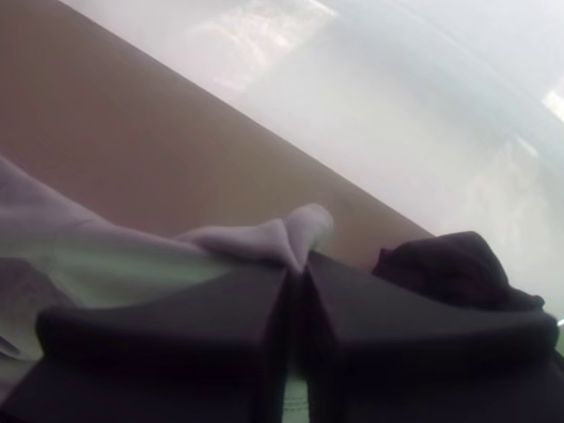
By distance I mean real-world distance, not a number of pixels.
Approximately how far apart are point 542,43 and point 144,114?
0.53 meters

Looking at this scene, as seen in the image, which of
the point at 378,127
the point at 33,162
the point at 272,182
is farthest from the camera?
the point at 378,127

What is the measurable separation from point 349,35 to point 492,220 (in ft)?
1.27

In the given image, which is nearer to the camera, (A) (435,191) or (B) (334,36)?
(B) (334,36)

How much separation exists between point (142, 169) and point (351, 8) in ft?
1.14

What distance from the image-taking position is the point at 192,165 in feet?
1.35

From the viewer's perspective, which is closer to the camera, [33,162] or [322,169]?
[33,162]

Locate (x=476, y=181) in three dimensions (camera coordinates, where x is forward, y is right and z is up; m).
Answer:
(0.525, 0.310, 0.041)

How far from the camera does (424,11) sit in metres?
0.40

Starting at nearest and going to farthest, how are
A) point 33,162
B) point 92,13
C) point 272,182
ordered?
point 33,162
point 272,182
point 92,13

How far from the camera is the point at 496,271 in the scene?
0.38 m

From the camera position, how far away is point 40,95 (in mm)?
380

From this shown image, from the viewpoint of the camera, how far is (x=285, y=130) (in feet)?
1.99

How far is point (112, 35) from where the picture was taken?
0.49m

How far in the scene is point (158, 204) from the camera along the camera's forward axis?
14.44 inches

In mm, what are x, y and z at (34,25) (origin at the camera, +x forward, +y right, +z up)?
(445, -416, 288)

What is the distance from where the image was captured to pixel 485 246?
40.6 cm

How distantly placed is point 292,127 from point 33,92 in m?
0.41

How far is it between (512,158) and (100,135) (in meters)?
0.57

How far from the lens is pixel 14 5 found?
45.2 centimetres

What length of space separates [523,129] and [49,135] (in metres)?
0.63

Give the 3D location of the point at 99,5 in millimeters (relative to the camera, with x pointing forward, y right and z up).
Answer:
(614, -394, 417)

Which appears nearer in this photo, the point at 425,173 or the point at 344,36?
the point at 344,36
